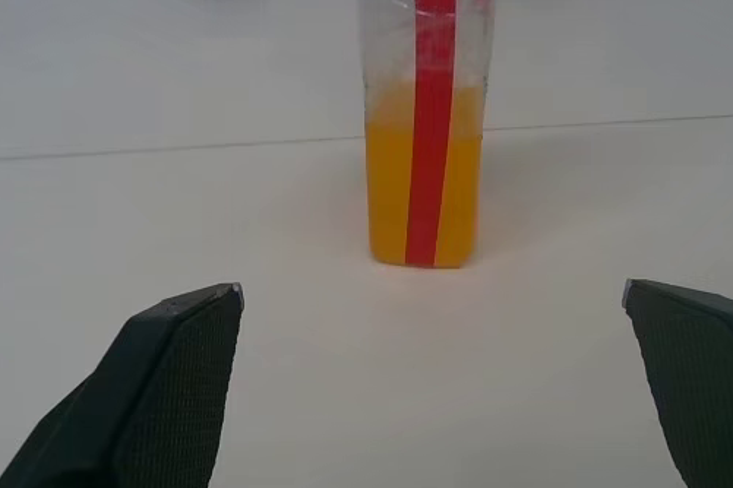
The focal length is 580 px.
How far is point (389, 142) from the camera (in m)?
0.195
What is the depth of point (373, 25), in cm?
17.5
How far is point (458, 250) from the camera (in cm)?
21.8
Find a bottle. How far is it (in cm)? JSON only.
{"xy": [425, 89], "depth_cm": 18.4}
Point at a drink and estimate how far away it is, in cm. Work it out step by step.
Location: (398, 195)
Edge pixels: (363, 84), (486, 84)
Span in the image = 486 - 363 = 123 px
True span ~ 4.0 cm
Depth = focal length * true span / span in the image = 580 * 4.0 / 123 = 18.9 cm
